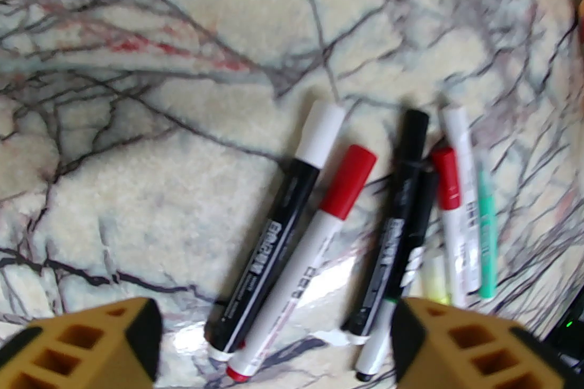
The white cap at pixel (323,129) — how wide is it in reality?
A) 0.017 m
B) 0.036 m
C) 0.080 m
A) 0.017 m

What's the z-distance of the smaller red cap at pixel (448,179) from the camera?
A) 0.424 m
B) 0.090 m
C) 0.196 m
C) 0.196 m

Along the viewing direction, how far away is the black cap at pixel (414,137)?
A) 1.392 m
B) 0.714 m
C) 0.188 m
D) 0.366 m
C) 0.188 m

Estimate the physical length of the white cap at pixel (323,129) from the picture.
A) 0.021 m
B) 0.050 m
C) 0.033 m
C) 0.033 m

